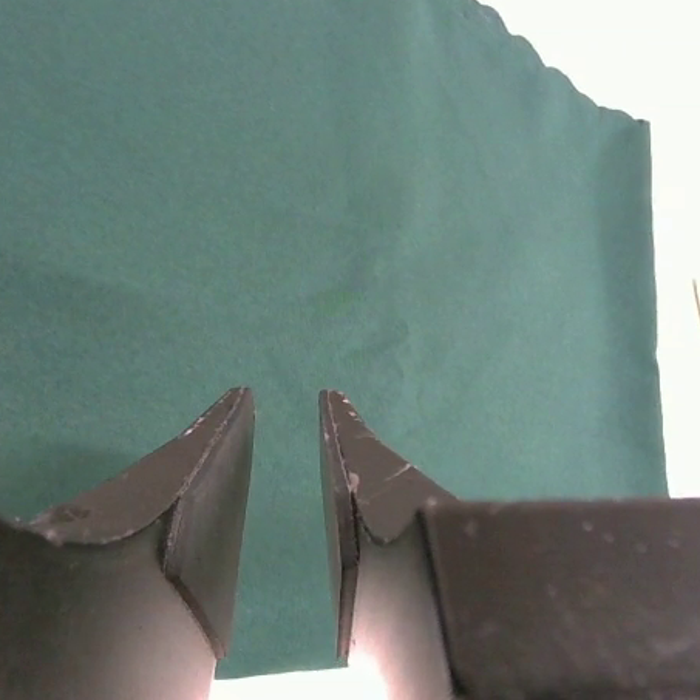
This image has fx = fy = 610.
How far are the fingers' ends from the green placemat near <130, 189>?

10.6 cm

